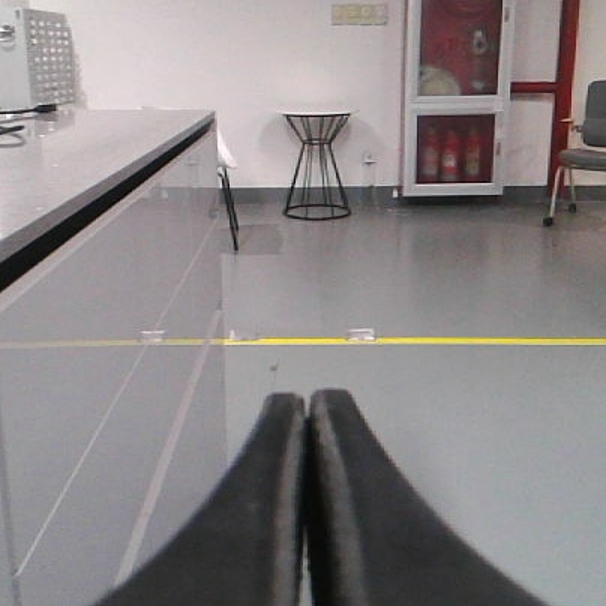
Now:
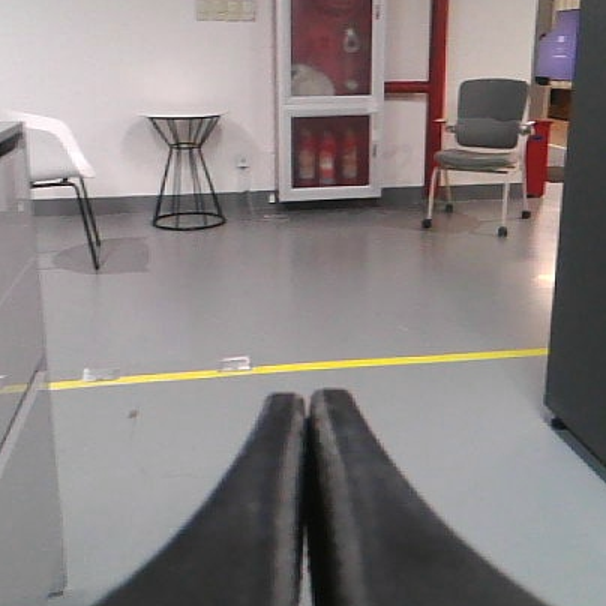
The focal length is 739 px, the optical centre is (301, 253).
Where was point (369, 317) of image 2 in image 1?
[487, 302]
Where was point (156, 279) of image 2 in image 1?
[289, 261]
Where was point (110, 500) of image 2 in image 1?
hidden
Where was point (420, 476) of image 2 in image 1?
[530, 436]
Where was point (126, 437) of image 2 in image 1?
[269, 386]
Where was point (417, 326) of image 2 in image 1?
[534, 312]
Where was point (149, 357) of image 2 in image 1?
[285, 325]
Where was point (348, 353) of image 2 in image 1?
[466, 332]
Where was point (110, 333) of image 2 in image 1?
[250, 304]
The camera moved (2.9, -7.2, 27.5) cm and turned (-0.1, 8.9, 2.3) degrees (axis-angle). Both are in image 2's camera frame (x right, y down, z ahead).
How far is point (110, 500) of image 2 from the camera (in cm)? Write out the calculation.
Match in image 1: hidden, so can't triangulate
Estimated depth ≈ 172.8 cm
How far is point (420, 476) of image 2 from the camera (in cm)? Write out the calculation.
Match in image 1: (530, 436)
Lens distortion: small
Corrected for the turn = (530, 436) rotated by (0.1, -8.9, -2.3) degrees = (416, 421)
Shift in y = 421 - 476 = -55 px
Pixels from centre = 421 - 253 = 168 px
Depth = (focal length * move down - pixels from centre * move ahead) / shift = (739 * (-7.2) - 168 * 27.5) / (-55) = (-5320.8 - 4620) / (-55) = -9940.8 / (-55) = 180.7 cm
